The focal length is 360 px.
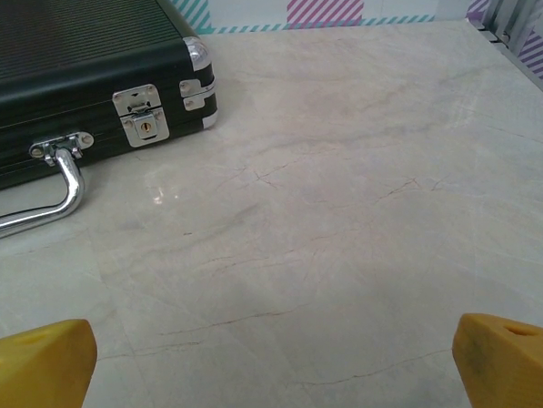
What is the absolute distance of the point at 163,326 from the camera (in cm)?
16.9

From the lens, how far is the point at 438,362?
0.16 m

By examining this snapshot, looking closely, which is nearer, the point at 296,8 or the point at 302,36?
the point at 302,36

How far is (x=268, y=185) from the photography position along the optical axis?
0.23 m

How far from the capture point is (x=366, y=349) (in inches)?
6.34

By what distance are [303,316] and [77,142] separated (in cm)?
16.8

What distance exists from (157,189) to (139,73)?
71mm

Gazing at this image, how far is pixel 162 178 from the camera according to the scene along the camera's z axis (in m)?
0.23

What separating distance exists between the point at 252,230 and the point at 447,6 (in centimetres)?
39.1

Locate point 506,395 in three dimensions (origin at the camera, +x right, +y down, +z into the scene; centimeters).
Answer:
(4.9, 4.0, 7.5)

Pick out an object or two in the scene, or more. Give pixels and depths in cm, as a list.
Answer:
- silver handle (71, 185): 20.8 cm

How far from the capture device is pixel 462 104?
0.930 ft

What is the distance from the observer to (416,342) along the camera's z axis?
16.3 centimetres

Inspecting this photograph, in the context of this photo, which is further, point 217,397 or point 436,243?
point 436,243

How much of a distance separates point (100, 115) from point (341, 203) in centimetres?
15.5

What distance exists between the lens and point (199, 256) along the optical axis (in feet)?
0.64

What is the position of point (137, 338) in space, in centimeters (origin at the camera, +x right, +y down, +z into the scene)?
(-6.2, 6.3, 16.6)

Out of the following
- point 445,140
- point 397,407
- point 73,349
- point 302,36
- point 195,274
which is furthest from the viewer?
point 302,36
